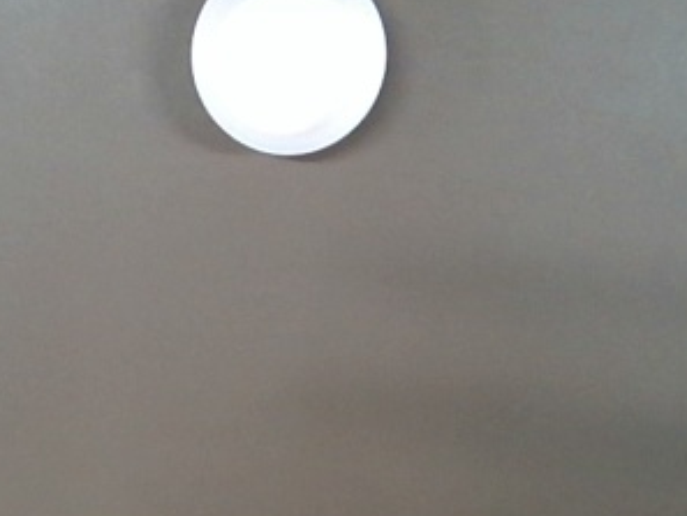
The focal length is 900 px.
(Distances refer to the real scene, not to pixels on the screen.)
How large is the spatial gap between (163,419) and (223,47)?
262 millimetres

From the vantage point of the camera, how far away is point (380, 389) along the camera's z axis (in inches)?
25.48

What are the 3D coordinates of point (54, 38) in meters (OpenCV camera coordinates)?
(-0.190, -0.145, 0.584)

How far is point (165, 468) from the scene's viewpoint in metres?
0.640

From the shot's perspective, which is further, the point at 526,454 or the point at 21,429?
the point at 526,454

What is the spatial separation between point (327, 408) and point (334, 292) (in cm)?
8.5

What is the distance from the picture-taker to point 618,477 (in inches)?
26.66

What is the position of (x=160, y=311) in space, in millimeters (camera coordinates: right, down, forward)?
(-129, 38, 621)

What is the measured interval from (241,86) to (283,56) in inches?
1.31

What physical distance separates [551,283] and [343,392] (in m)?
0.164

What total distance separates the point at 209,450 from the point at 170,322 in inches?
3.91

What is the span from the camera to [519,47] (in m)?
0.619

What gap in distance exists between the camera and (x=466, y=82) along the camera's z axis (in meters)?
0.619

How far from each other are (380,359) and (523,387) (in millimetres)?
106

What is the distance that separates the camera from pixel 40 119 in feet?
1.938

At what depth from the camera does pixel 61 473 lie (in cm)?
63.2

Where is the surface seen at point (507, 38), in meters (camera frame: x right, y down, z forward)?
(0.106, -0.143, 0.617)

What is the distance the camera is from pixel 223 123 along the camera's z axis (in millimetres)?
583

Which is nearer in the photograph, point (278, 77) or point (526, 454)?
point (278, 77)

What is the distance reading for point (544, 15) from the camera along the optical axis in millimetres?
617

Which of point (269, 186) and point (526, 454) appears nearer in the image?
point (269, 186)
